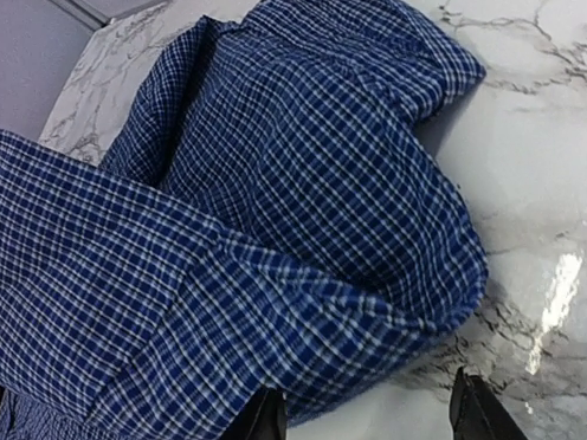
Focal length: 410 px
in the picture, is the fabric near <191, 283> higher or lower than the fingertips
higher
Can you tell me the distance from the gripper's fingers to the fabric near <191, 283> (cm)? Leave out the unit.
8.9
